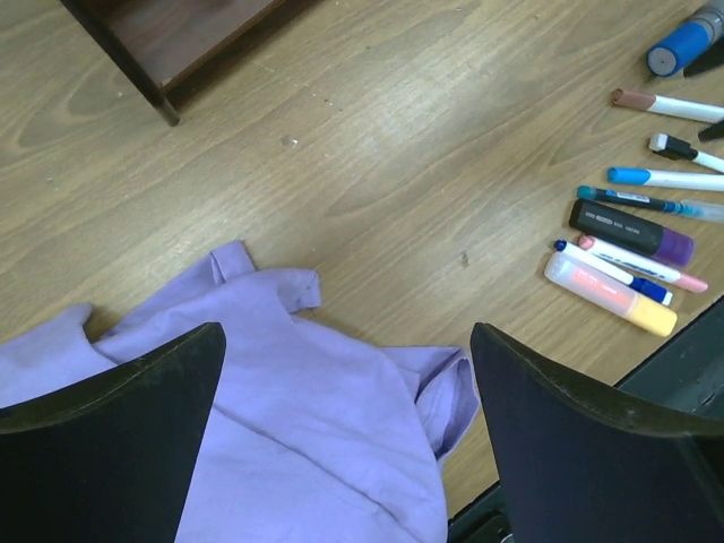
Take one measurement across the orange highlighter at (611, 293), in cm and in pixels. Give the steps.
True size ≈ 2.3 cm
Edge pixels: (604, 308), (618, 282)
Size in pixels = √((618 - 604)² + (308 - 282)²) = 30 px
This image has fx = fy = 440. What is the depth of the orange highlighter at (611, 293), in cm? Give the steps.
Distance from the camera = focal length · true size / size in pixels = 440 · 2.3 / 30 = 33.7 cm
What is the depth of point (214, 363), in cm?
14.2
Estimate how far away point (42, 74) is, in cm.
27.2
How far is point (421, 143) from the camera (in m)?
0.322
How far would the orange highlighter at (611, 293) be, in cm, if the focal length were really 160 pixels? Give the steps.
Distance from the camera = focal length · true size / size in pixels = 160 · 2.3 / 30 = 12.3 cm
